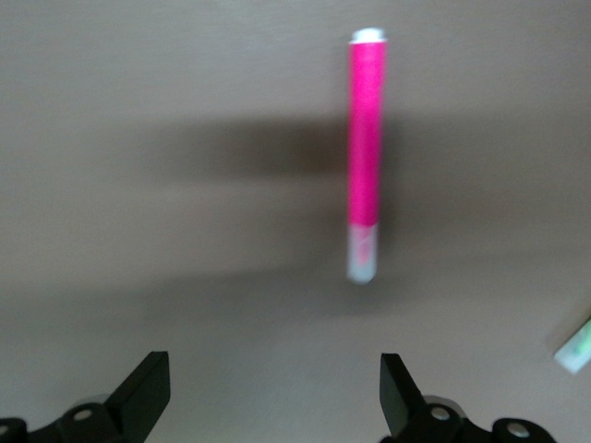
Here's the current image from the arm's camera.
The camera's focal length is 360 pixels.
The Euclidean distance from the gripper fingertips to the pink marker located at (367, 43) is 151 mm.
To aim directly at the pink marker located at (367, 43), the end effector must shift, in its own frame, up.
